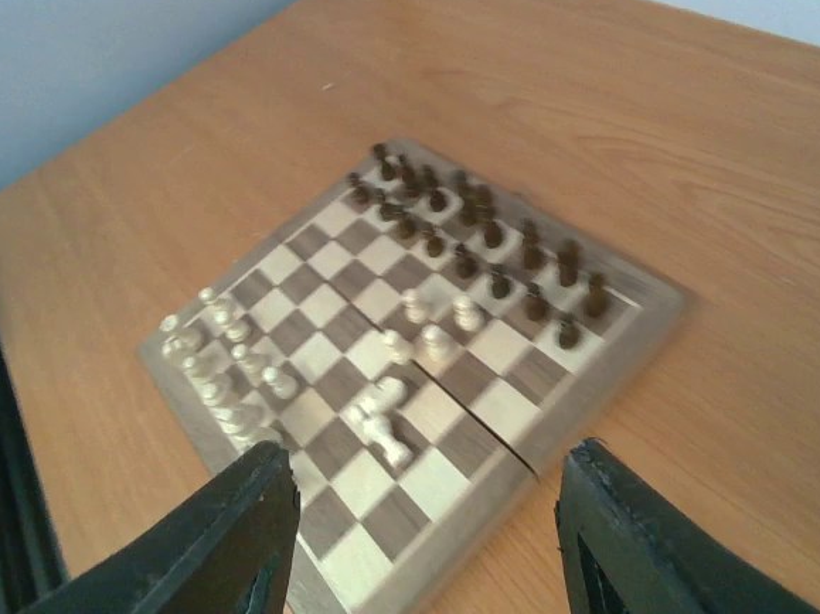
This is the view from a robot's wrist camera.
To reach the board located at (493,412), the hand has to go right.
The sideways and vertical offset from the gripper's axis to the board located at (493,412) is 39 millimetres to the right and 145 millimetres down.
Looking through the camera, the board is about 329 millimetres away.
